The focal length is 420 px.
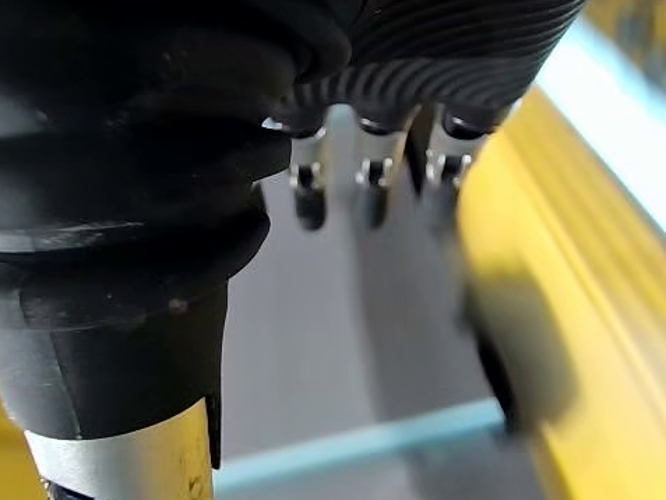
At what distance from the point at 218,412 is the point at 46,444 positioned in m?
0.03

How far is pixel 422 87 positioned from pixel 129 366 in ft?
0.25

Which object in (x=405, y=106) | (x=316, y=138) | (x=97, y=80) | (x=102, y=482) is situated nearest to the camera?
(x=97, y=80)

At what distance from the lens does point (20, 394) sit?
5.9 centimetres

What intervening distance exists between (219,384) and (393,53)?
0.227 feet

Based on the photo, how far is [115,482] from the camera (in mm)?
66

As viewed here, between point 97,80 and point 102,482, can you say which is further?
point 102,482

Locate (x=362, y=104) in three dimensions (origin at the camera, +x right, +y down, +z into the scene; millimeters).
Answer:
(7, -32, 96)

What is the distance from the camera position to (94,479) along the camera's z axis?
0.07 m

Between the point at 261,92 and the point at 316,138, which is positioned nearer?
the point at 261,92

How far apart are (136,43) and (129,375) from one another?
44mm

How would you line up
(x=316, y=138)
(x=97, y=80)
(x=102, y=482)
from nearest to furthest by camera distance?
(x=97, y=80) < (x=102, y=482) < (x=316, y=138)

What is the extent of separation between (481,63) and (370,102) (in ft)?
0.08

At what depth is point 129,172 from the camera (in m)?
0.05

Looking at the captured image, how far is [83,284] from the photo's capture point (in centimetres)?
5.1

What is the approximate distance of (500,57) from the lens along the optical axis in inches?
3.17

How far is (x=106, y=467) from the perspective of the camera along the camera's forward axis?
6.5 centimetres

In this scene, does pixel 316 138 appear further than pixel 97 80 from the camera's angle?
Yes

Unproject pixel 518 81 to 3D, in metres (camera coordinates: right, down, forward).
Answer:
(0.037, -0.034, 0.088)

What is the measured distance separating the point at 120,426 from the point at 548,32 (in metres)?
0.10

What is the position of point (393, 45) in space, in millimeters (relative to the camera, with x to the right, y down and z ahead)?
(11, -36, 78)

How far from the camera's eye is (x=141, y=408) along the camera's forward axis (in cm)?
6.3

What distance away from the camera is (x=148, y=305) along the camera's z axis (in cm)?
5.4
